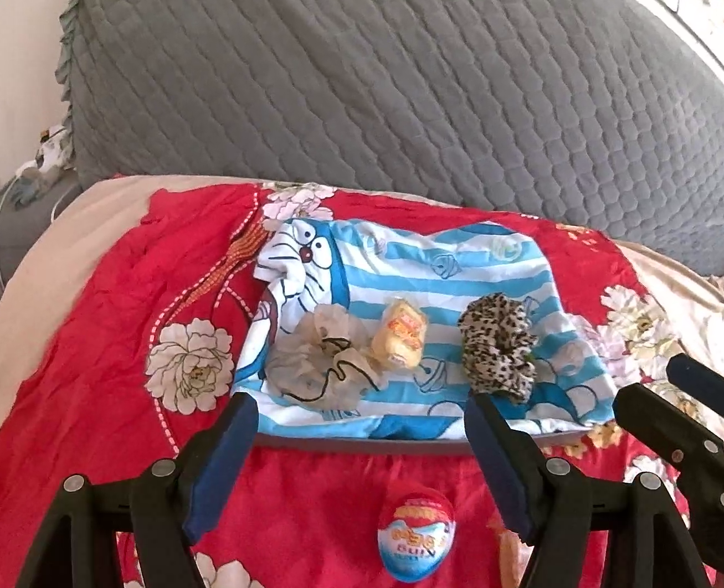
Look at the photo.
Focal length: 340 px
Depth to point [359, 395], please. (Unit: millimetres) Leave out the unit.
256

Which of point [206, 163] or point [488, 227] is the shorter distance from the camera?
point [488, 227]

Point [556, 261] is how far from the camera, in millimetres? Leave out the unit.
440

